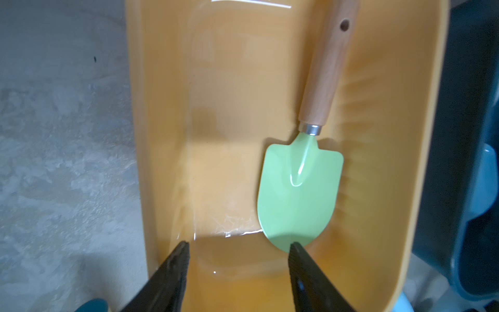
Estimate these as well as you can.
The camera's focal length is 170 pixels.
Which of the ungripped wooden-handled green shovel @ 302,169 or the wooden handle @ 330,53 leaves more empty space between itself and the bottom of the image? The wooden handle.
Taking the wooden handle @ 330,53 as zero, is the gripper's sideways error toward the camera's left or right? Left.
